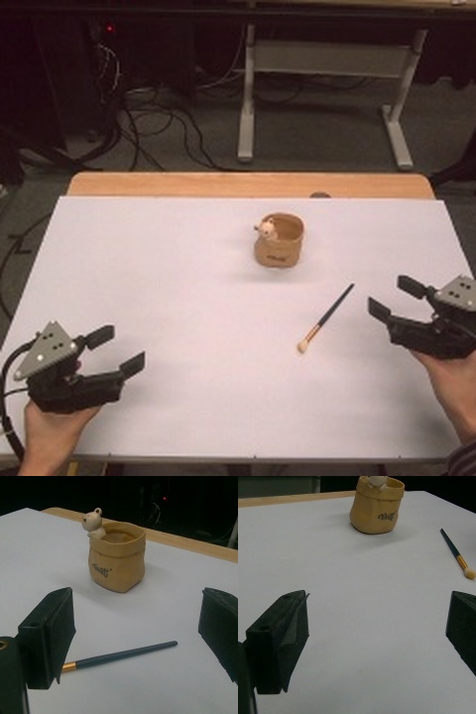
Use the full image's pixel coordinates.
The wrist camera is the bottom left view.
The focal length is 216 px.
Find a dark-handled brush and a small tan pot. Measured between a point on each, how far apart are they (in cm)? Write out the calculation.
Dark-handled brush: pixel (127, 655), depth: about 22.4 cm
Small tan pot: pixel (116, 556), depth: about 27.2 cm
Gap in the image plane: about 11.1 cm
Depth gap = 27.2 - 22.4 = 4.8 cm
Straight-line distance = sqrt(gap in the image plane^2 + depth gap^2) = sqrt(11.1^2 + 4.8^2) = 12.1 cm
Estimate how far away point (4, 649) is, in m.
0.06
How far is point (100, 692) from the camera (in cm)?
19.8
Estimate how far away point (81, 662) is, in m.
0.21
